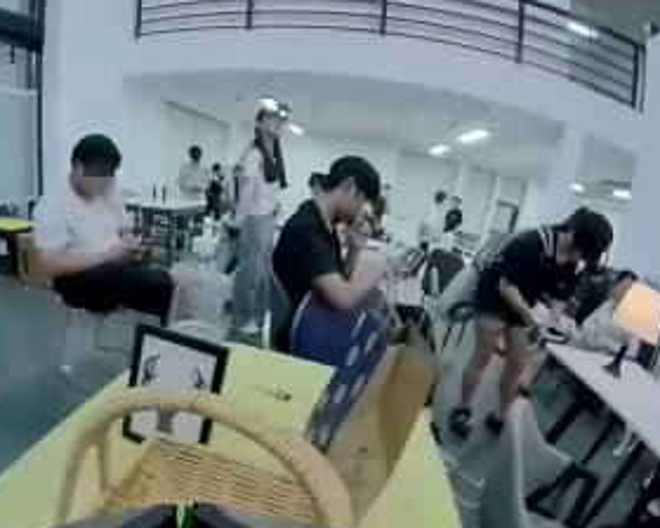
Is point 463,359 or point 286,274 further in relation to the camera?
point 463,359

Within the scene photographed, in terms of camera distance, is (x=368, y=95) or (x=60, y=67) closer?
(x=60, y=67)

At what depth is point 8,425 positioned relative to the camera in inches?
41.18

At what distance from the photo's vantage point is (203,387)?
45.8cm

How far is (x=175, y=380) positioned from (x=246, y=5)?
4545mm

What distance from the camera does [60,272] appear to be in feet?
4.15

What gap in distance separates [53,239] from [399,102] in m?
4.28

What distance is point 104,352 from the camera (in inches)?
73.79

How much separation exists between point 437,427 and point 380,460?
188.0cm

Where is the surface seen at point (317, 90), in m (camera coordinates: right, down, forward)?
(-0.064, -2.125, 4.436)

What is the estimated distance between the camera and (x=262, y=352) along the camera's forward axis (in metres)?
0.88

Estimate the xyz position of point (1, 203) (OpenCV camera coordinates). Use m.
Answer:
(-3.191, -0.790, 2.616)

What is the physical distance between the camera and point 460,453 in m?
1.89

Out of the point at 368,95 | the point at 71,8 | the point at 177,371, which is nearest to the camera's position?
the point at 177,371

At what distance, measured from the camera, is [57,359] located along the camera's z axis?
5.379ft

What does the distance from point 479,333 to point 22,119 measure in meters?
4.39

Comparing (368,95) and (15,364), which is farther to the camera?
(368,95)

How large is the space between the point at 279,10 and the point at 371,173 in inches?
129.56

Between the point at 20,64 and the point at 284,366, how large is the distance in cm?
419.2

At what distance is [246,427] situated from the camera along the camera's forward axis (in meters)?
0.12

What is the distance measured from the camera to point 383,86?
3.96m

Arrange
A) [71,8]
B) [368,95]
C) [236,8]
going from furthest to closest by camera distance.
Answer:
[368,95] → [236,8] → [71,8]

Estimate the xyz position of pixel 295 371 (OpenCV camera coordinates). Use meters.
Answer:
(-0.073, 0.252, 0.833)
